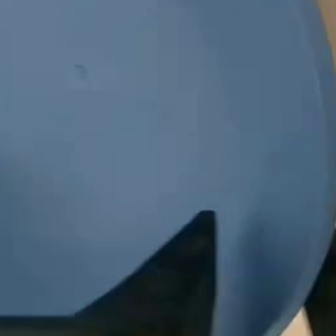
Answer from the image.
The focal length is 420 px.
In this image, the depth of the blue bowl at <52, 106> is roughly 16.2 centimetres.
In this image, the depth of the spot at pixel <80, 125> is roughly 16.2 centimetres.
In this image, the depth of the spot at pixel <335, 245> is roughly 7.9 centimetres.
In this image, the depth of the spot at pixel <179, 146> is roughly 14.4 centimetres.
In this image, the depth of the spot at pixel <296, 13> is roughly 6.0 centimetres.
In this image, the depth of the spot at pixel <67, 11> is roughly 14.3 centimetres.
